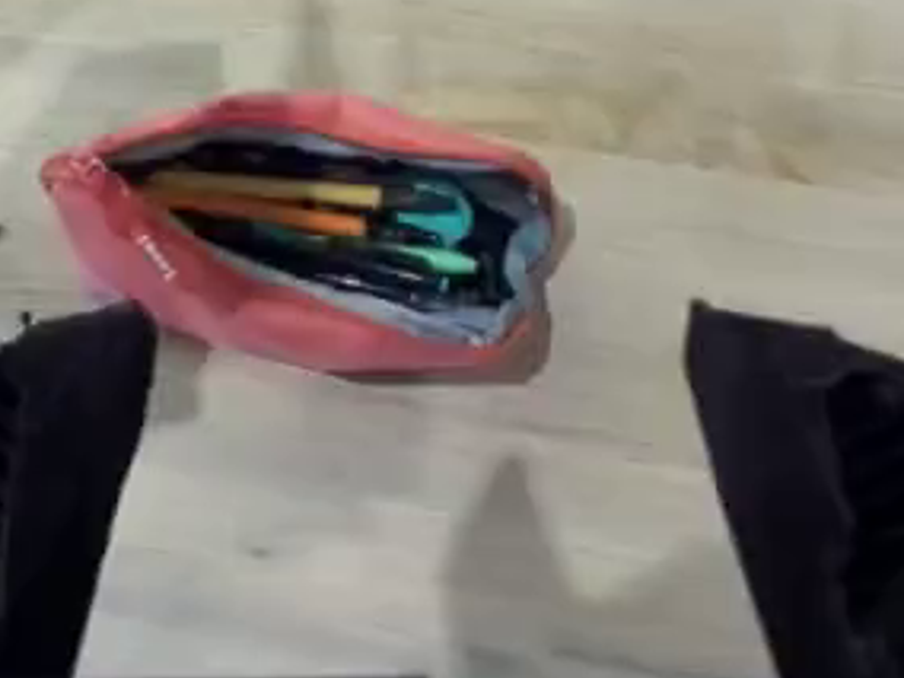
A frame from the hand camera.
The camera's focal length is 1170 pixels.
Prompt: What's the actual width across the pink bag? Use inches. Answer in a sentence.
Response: It measures about 4.4 in.

